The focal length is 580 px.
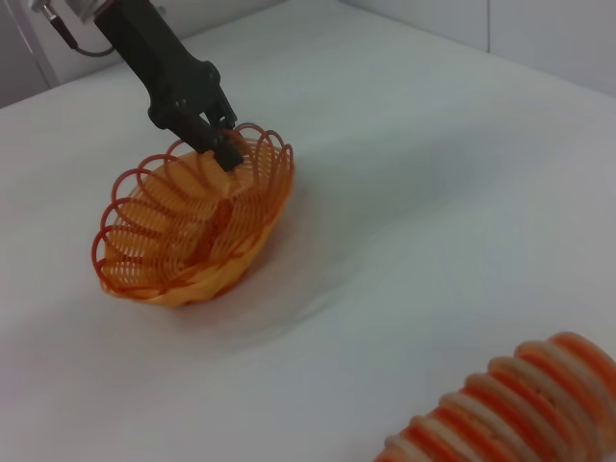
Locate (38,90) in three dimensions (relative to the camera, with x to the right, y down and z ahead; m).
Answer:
(-0.388, -0.199, 0.829)

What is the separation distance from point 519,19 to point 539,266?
0.292m

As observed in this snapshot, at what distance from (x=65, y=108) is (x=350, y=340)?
0.550m

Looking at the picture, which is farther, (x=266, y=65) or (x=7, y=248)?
(x=266, y=65)

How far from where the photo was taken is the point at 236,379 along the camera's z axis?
0.332 metres

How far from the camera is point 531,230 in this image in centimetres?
38.0

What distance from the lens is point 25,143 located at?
66.1 cm

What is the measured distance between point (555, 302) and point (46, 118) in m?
0.621

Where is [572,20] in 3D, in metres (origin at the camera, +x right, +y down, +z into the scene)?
(0.215, -0.176, 0.490)

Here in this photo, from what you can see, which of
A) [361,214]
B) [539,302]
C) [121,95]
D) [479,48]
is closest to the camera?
[539,302]

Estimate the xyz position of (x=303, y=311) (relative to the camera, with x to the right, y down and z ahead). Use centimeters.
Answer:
(-0.7, 4.9, 36.3)

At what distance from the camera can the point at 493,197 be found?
0.415 m

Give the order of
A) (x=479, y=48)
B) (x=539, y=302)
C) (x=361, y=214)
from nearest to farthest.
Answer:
(x=539, y=302), (x=361, y=214), (x=479, y=48)

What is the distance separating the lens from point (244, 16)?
34.37 inches

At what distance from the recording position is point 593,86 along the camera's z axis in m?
0.501

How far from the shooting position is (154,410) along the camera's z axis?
0.327m

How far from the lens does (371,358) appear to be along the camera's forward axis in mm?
324

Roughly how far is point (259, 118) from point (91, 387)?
0.328m

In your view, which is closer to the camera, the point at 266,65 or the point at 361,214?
the point at 361,214

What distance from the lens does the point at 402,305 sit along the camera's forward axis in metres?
0.350

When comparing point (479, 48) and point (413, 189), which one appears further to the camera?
point (479, 48)

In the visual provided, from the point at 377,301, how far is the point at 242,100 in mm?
355

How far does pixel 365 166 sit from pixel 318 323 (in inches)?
6.82
